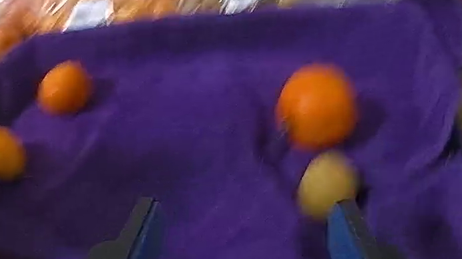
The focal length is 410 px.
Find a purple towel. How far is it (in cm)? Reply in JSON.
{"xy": [176, 123], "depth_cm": 25.9}
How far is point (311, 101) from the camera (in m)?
0.201
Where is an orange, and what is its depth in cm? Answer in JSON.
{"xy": [317, 99], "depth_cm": 20.0}
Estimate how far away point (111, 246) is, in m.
0.088
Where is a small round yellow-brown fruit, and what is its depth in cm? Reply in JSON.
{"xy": [332, 180], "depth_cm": 17.7}
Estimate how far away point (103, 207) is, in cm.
21.5
